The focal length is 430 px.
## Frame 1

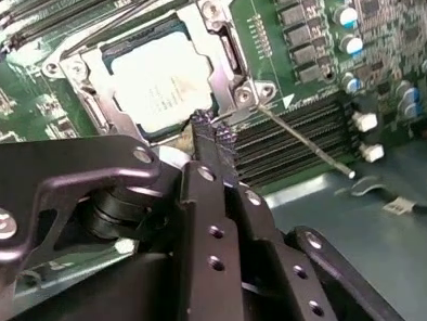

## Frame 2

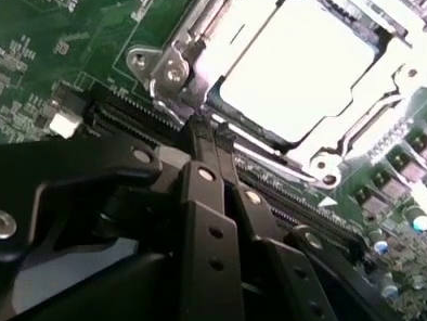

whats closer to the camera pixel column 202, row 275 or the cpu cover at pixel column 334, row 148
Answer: Pixel column 202, row 275.
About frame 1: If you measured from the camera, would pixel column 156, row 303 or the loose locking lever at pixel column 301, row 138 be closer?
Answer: Pixel column 156, row 303.
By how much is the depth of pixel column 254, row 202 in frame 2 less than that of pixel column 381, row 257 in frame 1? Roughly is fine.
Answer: 78 mm.
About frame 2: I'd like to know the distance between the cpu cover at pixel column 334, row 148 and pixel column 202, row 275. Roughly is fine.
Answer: 115 mm.
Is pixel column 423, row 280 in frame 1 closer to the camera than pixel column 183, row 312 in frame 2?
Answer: No.
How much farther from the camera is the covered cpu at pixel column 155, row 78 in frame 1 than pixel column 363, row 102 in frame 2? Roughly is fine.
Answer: 44 mm.
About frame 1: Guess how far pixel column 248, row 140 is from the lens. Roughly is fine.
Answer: 237 mm.
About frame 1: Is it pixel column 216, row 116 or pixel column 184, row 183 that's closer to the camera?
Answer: Pixel column 184, row 183.
